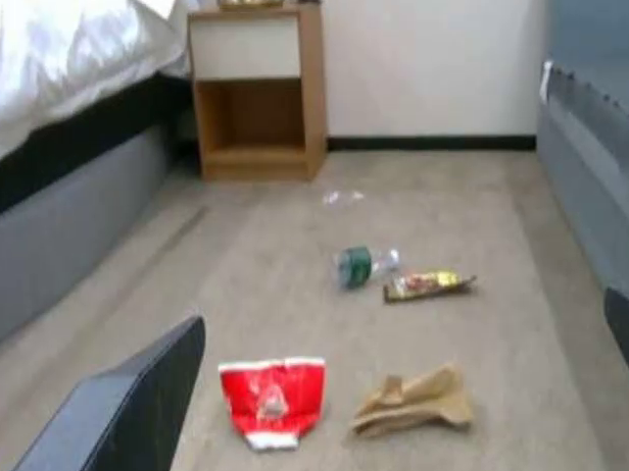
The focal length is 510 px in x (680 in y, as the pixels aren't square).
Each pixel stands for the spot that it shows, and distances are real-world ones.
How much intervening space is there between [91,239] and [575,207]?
1217 millimetres

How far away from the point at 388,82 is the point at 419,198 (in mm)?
518

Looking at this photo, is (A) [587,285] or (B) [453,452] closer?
(B) [453,452]

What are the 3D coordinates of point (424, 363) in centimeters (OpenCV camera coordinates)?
(20.3, 17.7, 90.5)

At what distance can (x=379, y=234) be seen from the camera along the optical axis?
1377mm

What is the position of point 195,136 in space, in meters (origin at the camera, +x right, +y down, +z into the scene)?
(-0.472, -0.299, 2.104)

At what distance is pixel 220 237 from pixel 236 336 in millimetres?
466

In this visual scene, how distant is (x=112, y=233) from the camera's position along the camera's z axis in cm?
144.9

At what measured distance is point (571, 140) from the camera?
1.185 m

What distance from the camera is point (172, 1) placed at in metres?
1.468

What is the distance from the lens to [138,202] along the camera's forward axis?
1.631m

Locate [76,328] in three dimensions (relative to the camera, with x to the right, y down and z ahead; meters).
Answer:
(-0.502, 0.150, 1.117)

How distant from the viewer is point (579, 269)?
112.7 centimetres

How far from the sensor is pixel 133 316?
45.05 inches

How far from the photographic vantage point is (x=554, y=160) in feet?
4.503

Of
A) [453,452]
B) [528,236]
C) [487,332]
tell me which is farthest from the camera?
[528,236]

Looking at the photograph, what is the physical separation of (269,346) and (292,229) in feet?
1.637

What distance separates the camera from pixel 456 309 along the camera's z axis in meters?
1.043

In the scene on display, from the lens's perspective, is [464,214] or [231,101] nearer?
[464,214]

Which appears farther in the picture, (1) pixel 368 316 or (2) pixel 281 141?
(2) pixel 281 141

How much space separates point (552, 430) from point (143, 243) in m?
1.133

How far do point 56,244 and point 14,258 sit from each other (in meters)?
0.120

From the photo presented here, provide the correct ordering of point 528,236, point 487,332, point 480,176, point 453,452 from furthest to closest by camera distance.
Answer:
point 480,176 > point 528,236 > point 487,332 > point 453,452
